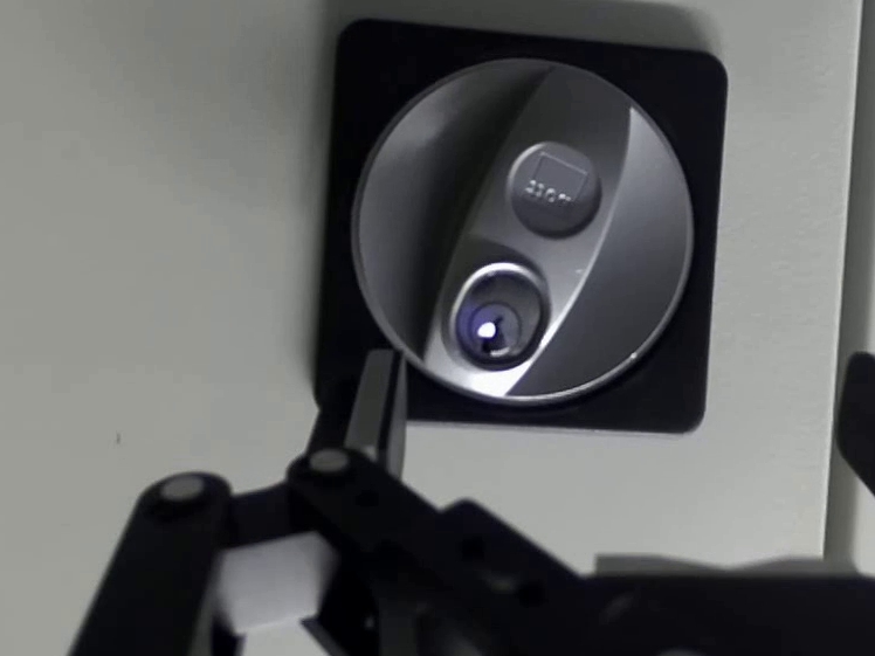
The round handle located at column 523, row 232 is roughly 0.08 m across.
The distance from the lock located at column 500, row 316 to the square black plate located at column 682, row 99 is 0.07 m.
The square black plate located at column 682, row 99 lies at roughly 0.18 m from the camera.
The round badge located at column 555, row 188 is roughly 0.02 m across.
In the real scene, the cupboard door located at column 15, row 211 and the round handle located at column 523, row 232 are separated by 0.11 m, point to point.
